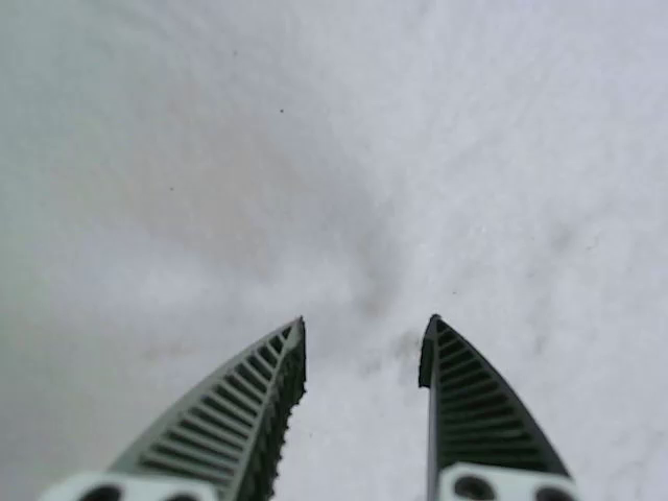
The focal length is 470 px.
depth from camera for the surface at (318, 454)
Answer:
14.6 centimeters
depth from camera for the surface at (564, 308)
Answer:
13.7 centimeters
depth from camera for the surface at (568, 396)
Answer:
14.2 centimeters
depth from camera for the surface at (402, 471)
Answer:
14.8 centimeters
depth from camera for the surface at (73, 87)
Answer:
12.4 centimeters
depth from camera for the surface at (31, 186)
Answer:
12.9 centimeters
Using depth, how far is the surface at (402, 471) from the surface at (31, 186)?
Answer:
13.6 centimeters
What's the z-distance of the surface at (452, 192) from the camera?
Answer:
13.0 centimeters
